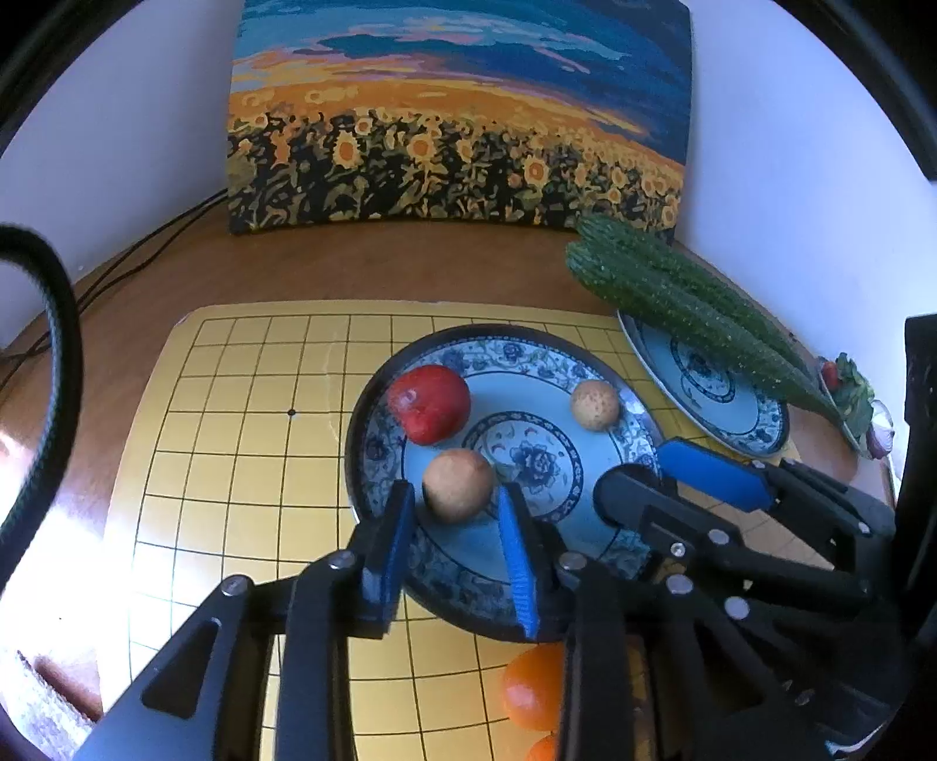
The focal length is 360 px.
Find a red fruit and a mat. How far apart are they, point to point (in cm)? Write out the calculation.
Red fruit: pixel (431, 403), depth ≈ 13.1 cm
Mat: pixel (235, 439), depth ≈ 13.8 cm
Gap across the image ≈ 9.1 cm
Depth gap = 13.8 − 13.1 = 0.7 cm
Distance = √(gap across the image² + depth gap²) = √(9.1² + 0.7²) = 9.1 cm
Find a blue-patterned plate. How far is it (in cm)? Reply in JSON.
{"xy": [410, 352], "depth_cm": 16.5}
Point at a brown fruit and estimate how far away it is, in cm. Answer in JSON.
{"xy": [458, 484], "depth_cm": 11.6}
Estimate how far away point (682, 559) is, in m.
0.084
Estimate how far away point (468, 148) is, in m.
0.258
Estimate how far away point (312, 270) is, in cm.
22.4
